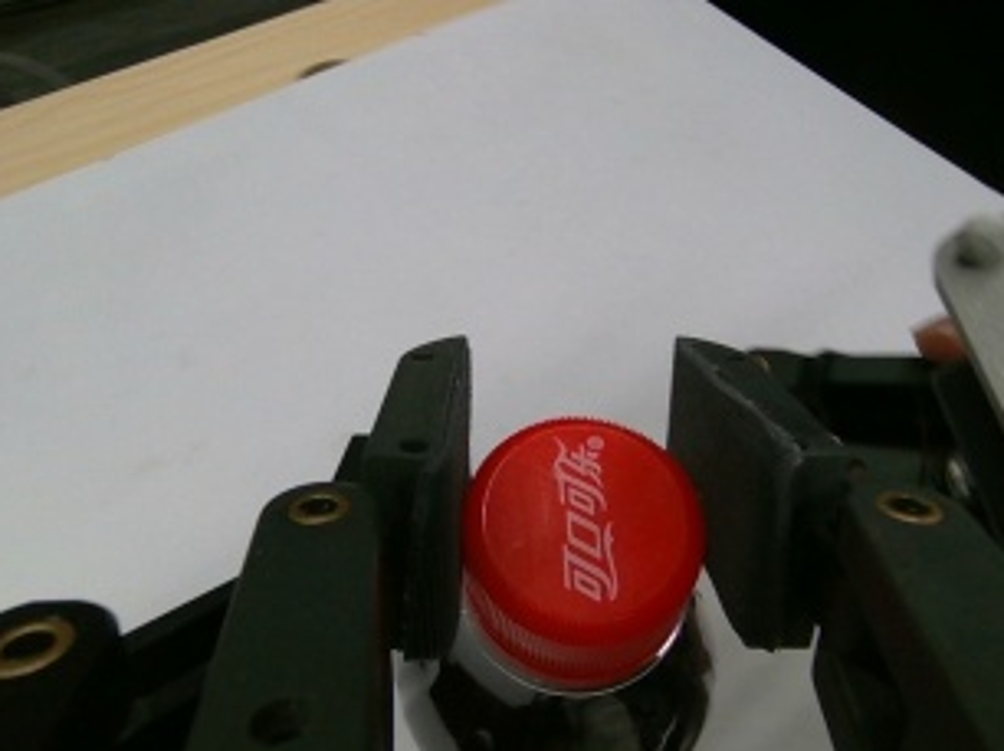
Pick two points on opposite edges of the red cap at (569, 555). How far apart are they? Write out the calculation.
Actual size ~ 2.9 cm
Edge pixels: (464, 555), (700, 555)
Size in the image = 700 - 464 = 236 px
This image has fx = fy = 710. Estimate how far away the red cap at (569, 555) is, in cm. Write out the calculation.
Depth = focal length * actual size / size in the image = 710 * 2.9 / 236 = 8.7 cm
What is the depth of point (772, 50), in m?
0.47
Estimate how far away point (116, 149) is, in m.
0.37
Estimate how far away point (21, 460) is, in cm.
27.6
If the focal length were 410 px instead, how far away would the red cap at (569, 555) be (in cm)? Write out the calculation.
Depth = focal length * actual size / size in the image = 410 * 2.9 / 236 = 5.0 cm
